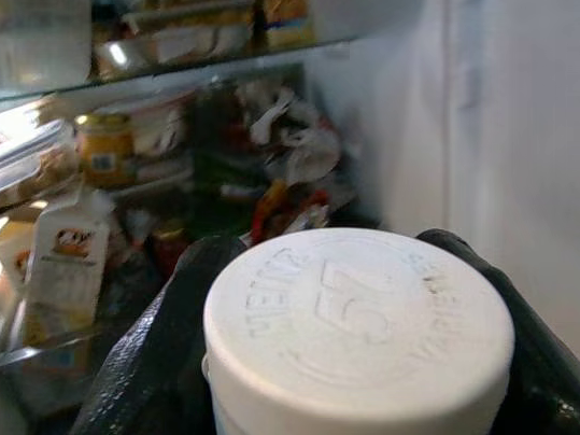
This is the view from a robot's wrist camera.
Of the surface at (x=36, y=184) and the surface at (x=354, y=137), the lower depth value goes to the surface at (x=36, y=184).
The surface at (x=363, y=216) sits 23.2 inches from the camera.
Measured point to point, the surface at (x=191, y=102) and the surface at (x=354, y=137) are 9.5 inches apart.
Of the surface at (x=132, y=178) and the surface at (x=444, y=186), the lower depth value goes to the surface at (x=444, y=186).
